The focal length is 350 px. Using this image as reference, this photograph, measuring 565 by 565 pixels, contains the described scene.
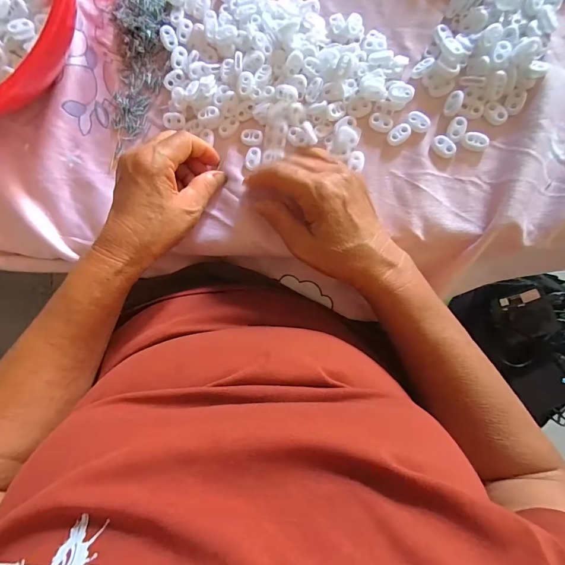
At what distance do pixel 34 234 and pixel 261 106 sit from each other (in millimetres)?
270

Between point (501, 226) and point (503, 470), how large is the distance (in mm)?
196

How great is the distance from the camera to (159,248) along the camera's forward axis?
292mm

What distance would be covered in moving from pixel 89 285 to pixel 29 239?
0.161 m

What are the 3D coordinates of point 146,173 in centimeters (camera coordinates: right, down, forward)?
(-10.7, -8.6, 27.3)

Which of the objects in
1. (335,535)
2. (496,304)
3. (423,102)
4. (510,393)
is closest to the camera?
(335,535)

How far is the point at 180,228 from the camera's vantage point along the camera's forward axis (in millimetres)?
295

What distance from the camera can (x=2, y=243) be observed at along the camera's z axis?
1.229ft

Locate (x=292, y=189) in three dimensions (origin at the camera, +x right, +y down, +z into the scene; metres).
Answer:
(0.008, -0.072, 0.269)

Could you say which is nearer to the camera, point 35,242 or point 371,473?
point 371,473

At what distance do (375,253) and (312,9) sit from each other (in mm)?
250

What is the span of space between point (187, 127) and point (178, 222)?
11.7 cm

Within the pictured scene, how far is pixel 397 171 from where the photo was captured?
0.320 meters

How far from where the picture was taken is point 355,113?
1.062 ft

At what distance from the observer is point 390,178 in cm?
32.1

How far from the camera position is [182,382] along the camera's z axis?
230mm

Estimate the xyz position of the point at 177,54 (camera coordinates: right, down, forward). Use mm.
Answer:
(-105, -228, 348)

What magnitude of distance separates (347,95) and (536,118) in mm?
160

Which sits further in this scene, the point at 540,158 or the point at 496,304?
the point at 496,304

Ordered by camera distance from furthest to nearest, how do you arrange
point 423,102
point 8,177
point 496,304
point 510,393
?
1. point 496,304
2. point 8,177
3. point 423,102
4. point 510,393

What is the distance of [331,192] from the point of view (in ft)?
0.854

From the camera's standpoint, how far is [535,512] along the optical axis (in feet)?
0.788

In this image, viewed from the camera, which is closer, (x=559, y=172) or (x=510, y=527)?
(x=510, y=527)
